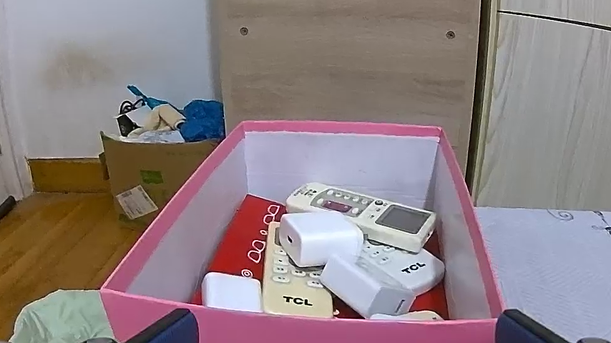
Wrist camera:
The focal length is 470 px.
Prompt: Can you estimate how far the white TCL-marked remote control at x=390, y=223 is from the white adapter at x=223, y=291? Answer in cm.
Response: 16.2 cm

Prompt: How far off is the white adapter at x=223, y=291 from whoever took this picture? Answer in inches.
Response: 12.6 in

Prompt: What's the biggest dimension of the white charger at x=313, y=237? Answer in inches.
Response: 2.7 in

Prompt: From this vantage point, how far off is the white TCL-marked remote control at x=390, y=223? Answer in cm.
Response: 41.3 cm

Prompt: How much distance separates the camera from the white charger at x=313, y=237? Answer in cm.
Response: 36.2 cm

